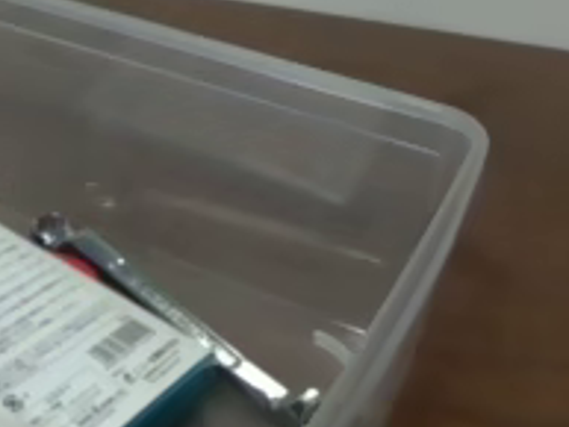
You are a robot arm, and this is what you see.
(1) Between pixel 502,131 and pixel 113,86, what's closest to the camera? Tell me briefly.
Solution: Pixel 113,86, it seems.
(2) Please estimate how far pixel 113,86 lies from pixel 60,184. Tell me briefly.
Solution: About 2.6 inches, straight-line.
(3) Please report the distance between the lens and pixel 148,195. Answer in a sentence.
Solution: It's about 15.4 inches away.
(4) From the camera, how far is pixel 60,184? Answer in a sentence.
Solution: That's 16.2 inches.
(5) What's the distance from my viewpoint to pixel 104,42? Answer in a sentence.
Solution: It's 14.0 inches away.
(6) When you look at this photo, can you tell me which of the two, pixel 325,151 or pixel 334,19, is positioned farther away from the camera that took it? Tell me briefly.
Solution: Looks like pixel 334,19.
